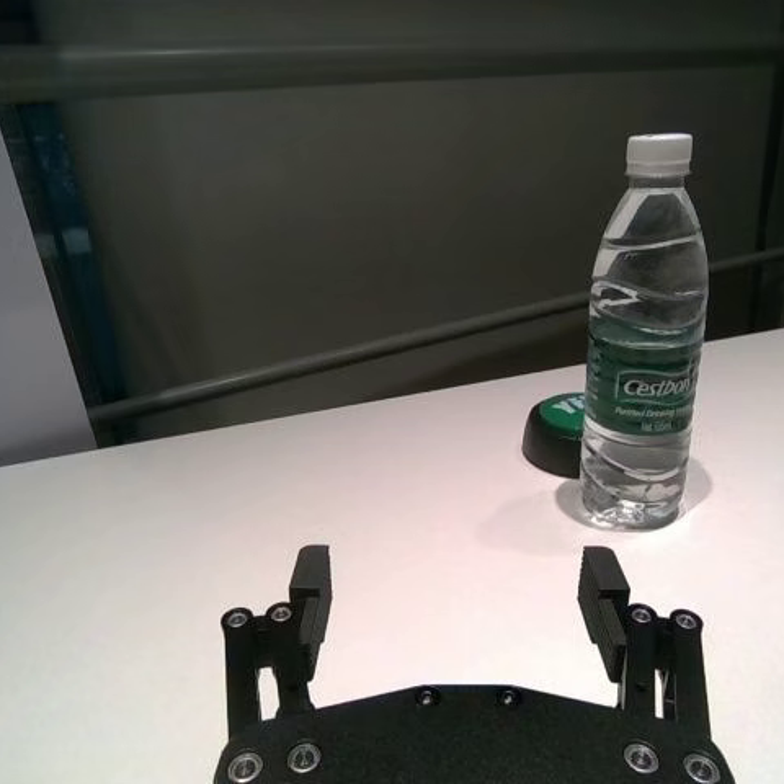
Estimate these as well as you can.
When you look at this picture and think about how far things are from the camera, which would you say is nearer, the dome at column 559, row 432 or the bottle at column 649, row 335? The bottle
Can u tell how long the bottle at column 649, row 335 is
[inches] 9.3 in
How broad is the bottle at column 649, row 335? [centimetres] 6.4 cm
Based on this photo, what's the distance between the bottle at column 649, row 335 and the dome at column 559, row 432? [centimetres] 13.0 cm
